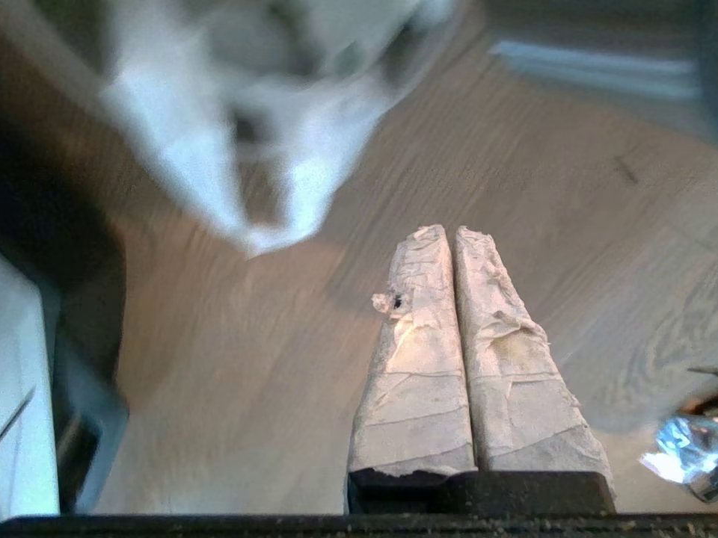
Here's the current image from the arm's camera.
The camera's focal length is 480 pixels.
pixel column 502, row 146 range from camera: 0.585 m
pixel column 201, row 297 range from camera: 0.645 m
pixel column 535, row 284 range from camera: 0.691 m
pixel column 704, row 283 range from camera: 0.726 m
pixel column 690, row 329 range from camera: 0.774 m
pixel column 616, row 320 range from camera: 0.746 m
